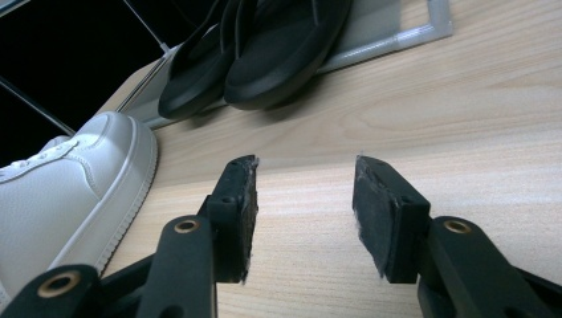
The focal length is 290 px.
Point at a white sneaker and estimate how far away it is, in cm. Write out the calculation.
Location: (73, 190)
Edge pixels: (39, 154), (102, 269)
Size in pixels = √((102 − 39)² + (269 − 154)²) = 131 px
True size ≈ 10.5 cm
Distance = focal length × true size ÷ size in pixels = 290 × 10.5 ÷ 131 = 23.2 cm
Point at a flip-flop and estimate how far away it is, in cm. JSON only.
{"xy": [285, 43], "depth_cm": 22.2}
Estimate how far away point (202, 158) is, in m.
0.251
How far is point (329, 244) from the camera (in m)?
0.137
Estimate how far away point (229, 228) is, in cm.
7.3
